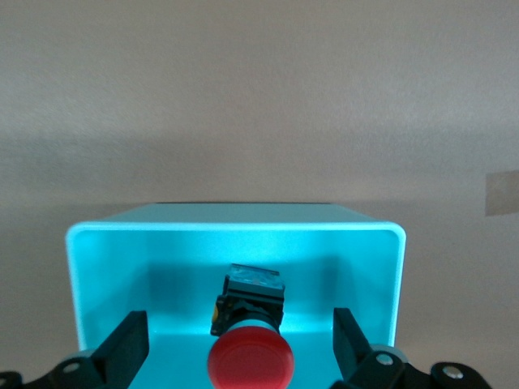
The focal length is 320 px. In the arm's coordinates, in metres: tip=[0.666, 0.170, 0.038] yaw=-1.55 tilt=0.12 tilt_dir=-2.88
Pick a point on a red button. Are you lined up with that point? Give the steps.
Red button: at (251, 356)
Going straight down, the gripper lands at: (242, 316)
Offset right in the image ≈ 0.005 m
Offset up in the image ≈ 0.002 m
Image right, in the arm's axes = (cos(yaw), sin(yaw)) = (cos(-1.55), sin(-1.55)) = (0.021, -1.000)
Image up, in the arm's axes = (-sin(yaw), cos(yaw)) = (1.000, 0.021)
Move = offset right × image right + offset up × image up = 0.005 × (0.021, -1.000) + 0.002 × (1.000, 0.021) = (0.002, -0.005) m
New position = tip + move = (0.666, 0.170) + (0.002, -0.005) = (0.668, 0.165) m
Length of the move = √(0.002² + (-0.005)²) = 0.005 m
Lined up (within 0.02 m)? 0.005 < 0.02, so yes
